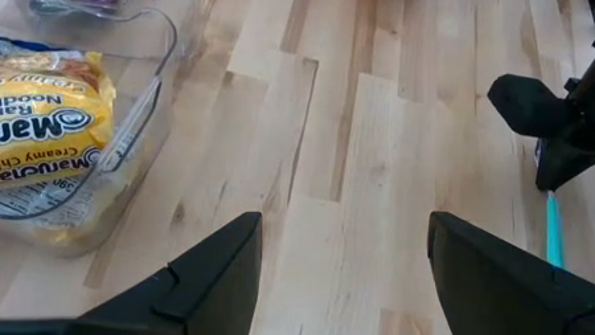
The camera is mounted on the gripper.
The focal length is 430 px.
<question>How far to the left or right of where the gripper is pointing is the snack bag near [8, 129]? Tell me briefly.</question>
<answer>About 181 mm to the left.</answer>
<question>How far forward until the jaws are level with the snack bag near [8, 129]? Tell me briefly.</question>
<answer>132 mm ahead.</answer>
